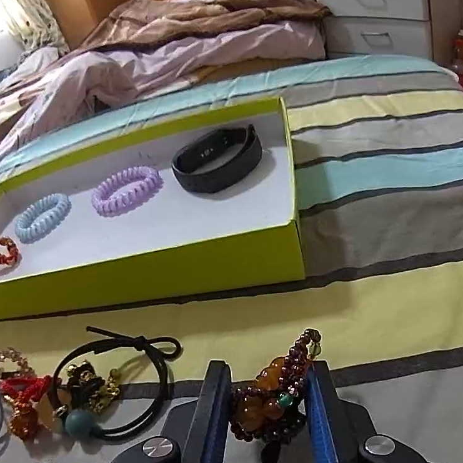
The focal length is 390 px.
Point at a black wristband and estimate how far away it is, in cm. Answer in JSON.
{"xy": [205, 149], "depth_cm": 26.5}
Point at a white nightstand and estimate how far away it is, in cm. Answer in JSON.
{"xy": [400, 11], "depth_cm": 90.9}
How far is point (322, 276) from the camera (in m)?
0.178
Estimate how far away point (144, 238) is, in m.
0.225
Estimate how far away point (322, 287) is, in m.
0.173
